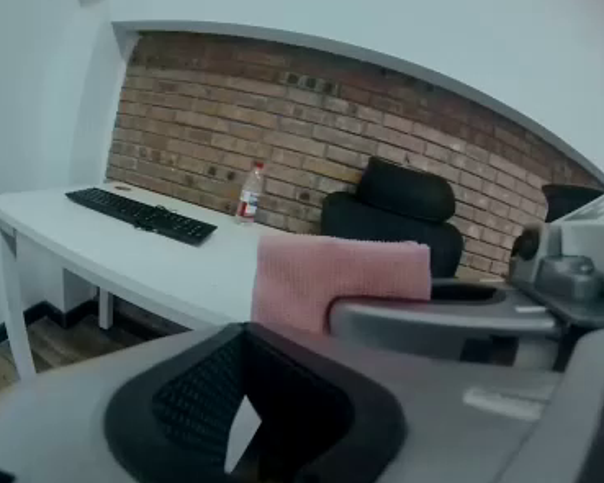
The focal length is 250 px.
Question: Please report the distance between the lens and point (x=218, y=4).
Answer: It's about 562 mm away.

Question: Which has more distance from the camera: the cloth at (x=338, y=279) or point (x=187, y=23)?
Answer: Point (x=187, y=23) is deeper.

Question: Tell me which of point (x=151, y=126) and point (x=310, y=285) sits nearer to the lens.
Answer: Closer: point (x=310, y=285)

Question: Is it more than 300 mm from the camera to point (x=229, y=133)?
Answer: yes

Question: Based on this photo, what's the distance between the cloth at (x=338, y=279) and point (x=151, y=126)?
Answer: Approximately 1031 mm.

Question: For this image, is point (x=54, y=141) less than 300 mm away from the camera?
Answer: no

